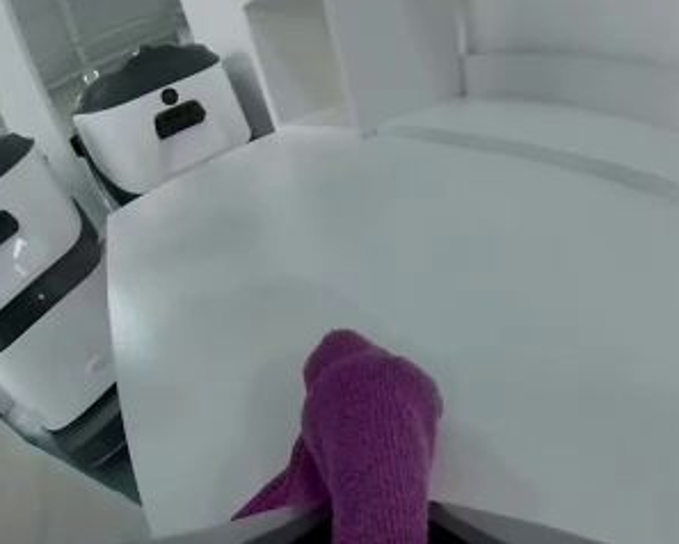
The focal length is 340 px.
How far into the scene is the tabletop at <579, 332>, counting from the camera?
About 14.0 centimetres.
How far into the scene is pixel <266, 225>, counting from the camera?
About 32.6 centimetres.
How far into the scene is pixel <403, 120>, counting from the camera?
About 47.8 centimetres.
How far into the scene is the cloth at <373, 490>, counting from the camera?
About 7.3 centimetres.
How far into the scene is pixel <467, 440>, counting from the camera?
About 11.6 centimetres.
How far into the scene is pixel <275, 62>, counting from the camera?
About 63.4 centimetres.
